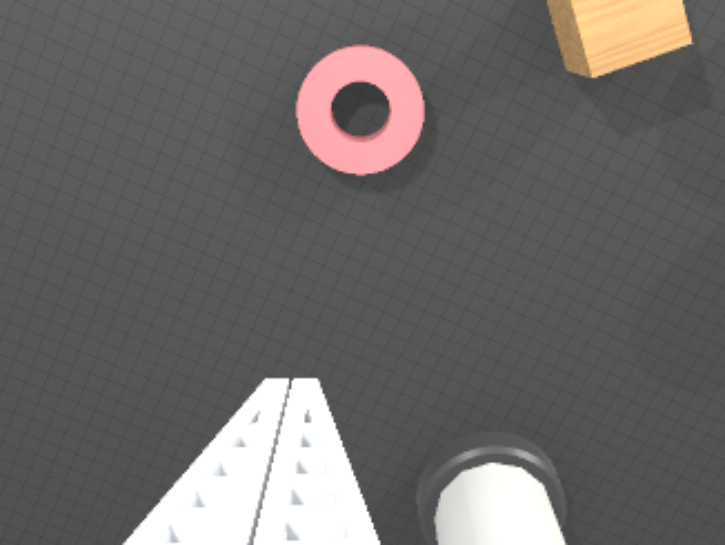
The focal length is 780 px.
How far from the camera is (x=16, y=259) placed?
1.479 ft

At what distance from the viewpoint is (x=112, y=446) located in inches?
19.28

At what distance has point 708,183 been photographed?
0.435 metres

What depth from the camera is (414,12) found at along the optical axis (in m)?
0.406

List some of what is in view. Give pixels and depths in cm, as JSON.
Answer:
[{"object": "block", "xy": [617, 10], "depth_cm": 35.8}]

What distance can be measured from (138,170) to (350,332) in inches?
5.99

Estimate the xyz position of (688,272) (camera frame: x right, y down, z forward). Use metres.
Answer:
(0.191, 0.000, 0.453)

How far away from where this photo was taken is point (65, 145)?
430 mm

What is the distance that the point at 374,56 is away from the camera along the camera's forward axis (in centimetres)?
39.5

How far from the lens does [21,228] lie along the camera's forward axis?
0.445 m

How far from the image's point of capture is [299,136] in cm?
42.8

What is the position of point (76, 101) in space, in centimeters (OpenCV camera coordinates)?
(-15.5, -9.3, 42.2)
